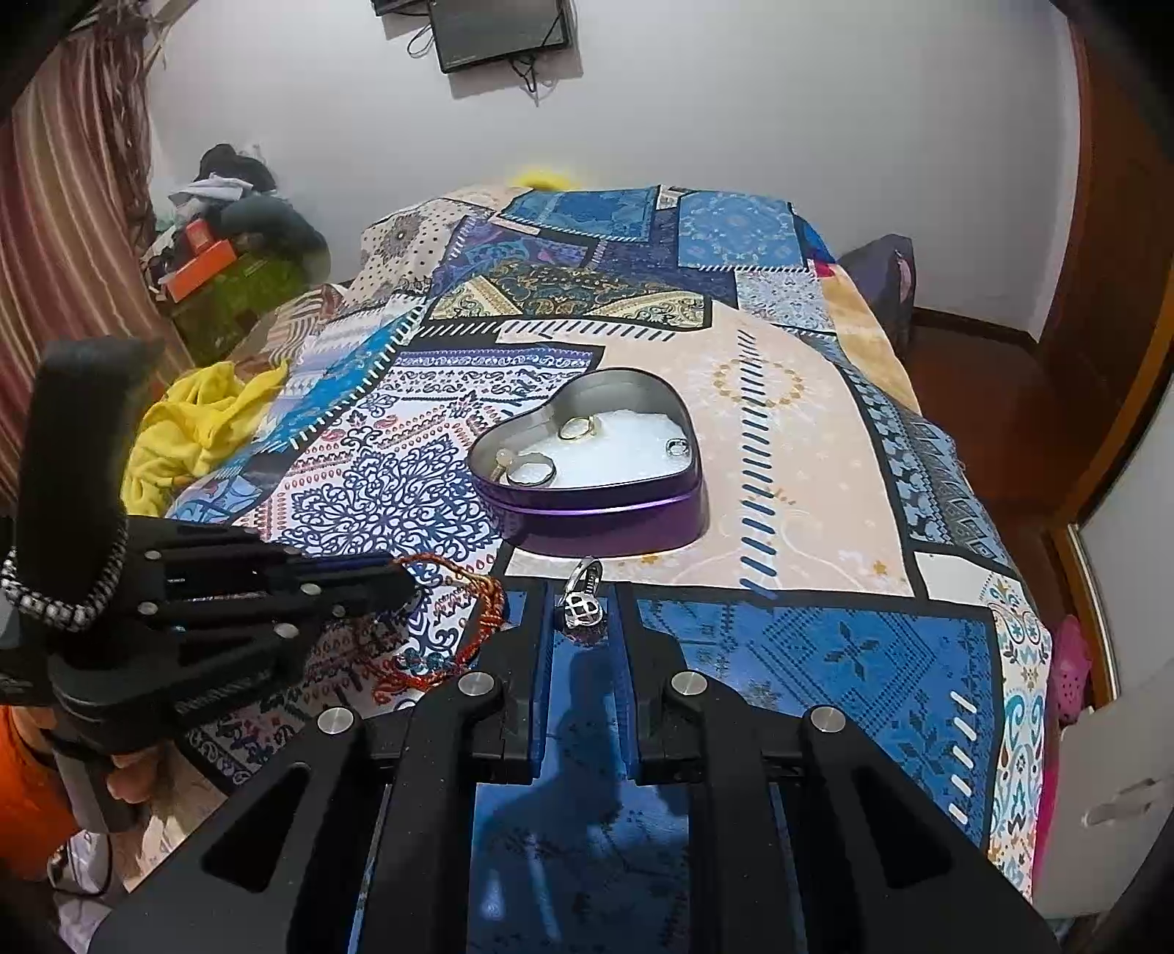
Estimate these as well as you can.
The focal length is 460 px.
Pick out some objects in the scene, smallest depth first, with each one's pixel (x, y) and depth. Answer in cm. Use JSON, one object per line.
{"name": "patchwork bedspread", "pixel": [847, 557], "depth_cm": 14.8}
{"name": "purple heart-shaped tin", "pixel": [669, 512], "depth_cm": 16.2}
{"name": "yellow cloth", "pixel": [542, 180], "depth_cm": 122.2}

